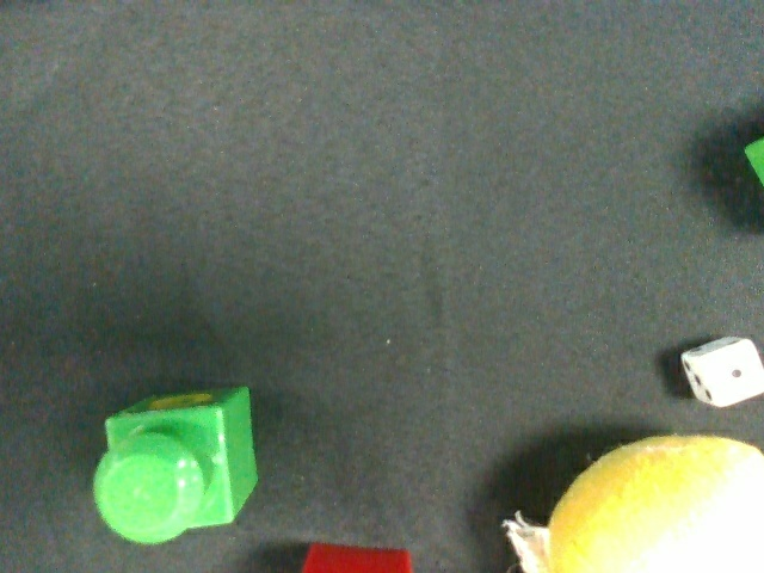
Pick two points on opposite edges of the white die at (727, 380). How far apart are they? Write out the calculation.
Physical size ≈ 2.0 cm
Endpoints: (713, 340), (736, 403)
Apparent size = sqrt((736 - 713)^2 + (403 - 340)^2) = 67 px
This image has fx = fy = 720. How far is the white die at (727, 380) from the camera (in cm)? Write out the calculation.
Distance = focal length * physical size / apparent size = 720 * 2.0 / 67 = 21.5 cm
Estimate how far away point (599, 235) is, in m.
0.229
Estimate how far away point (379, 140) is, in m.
0.229
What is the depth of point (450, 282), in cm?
22.9
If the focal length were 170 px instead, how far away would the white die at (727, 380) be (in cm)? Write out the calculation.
Distance = focal length * physical size / apparent size = 170 * 2.0 / 67 = 5.1 cm
